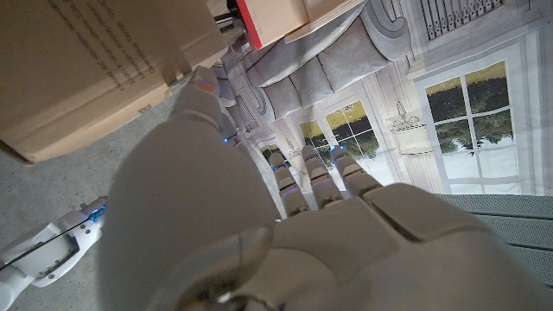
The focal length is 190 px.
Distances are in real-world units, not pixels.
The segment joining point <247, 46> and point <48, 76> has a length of 84.6 centimeters.
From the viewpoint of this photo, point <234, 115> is 111.0 centimeters away.
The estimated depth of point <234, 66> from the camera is 93.4 centimeters.
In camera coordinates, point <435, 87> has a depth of 58.4 centimeters.
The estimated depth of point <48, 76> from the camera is 11.7 centimeters.
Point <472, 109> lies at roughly 56.8 centimeters from the camera.
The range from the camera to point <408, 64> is 58.7 centimeters.
